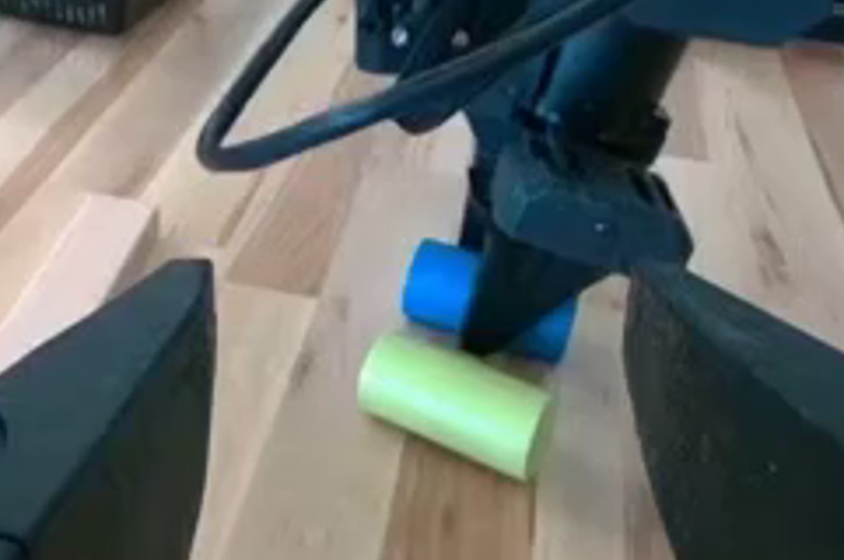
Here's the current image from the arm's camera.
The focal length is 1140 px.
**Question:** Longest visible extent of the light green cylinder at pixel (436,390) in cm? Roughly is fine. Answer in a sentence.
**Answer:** Taking its longest dimension, the light green cylinder at pixel (436,390) measures about 6 cm.

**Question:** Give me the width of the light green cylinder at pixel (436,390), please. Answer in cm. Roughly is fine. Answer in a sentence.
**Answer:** The light green cylinder at pixel (436,390) has a width of 3 cm.

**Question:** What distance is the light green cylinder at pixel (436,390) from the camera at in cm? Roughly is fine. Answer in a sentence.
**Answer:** The camera sees the light green cylinder at pixel (436,390) at a depth of 37 cm.

